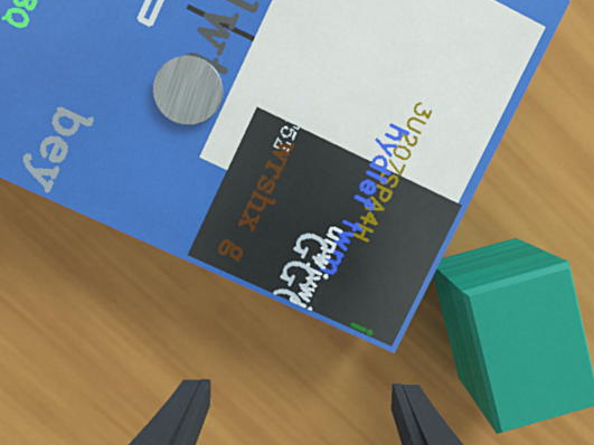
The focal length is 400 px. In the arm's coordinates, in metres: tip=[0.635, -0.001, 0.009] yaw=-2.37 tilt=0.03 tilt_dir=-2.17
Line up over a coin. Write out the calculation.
Coin: pixel (188, 90)
Spot straight below the gripper: (299, 298)
Gap right in the image ≈ -0.035 m
Gap up in the image ≈ 0.073 m
Image right, in the arm's axes = (cos(yaw), sin(yaw)) = (cos(-2.37), sin(-2.37)) = (-0.717, -0.697)
Image up, in the arm's axes = (-sin(yaw), cos(yaw)) = (0.697, -0.717)
Move = gap right · image right + gap up · image up = -0.035 · (-0.717, -0.697) + 0.073 · (0.697, -0.717) = (0.076, -0.028) m
New position = tip + move = (0.635, -0.001) + (0.076, -0.028) = (0.711, -0.029) m
Length of the move = √(0.076² + (-0.028)²) = 0.081 m
Lined up to begin with (within 0.02 m)? 0.081 ≥ 0.02, so no
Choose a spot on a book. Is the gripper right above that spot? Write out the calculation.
Book: pixel (303, 51)
Spot straight below the gripper: (299, 298)
Gap right in the image ≈ -0.001 m
Gap up in the image ≈ 0.086 m
Image right, in the arm's axes = (cos(yaw), sin(yaw)) = (cos(-2.37), sin(-2.37)) = (-0.717, -0.697)
Image up, in the arm's axes = (-sin(yaw), cos(yaw)) = (0.697, -0.717)
Move = gap right · image right + gap up · image up = -0.001 · (-0.717, -0.697) + 0.086 · (0.697, -0.717) = (0.061, -0.061) m
New position = tip + move = (0.635, -0.001) + (0.061, -0.061) = (0.696, -0.062) m
Length of the move = √(0.061² + (-0.061)²) = 0.086 m
Lined up (within 0.02 m)? 0.086 ≥ 0.02, so no
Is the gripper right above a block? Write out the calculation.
Block: pixel (516, 333)
Spot straight below the gripper: (299, 298)
Gap right in the image ≈ 0.064 m
Gap up in the image ≈ 0.003 m
Image right, in the arm's axes = (cos(yaw), sin(yaw)) = (cos(-2.37), sin(-2.37)) = (-0.717, -0.697)
Image up, in the arm's axes = (-sin(yaw), cos(yaw)) = (0.697, -0.717)
Move = gap right · image right + gap up · image up = 0.064 · (-0.717, -0.697) + 0.003 · (0.697, -0.717) = (-0.044, -0.047) m
New position = tip + move = (0.635, -0.001) + (-0.044, -0.047) = (0.591, -0.048) m
Length of the move = √((-0.044)² + (-0.047)²) = 0.064 m
Lined up (within 0.02 m)? 0.064 ≥ 0.02, so no
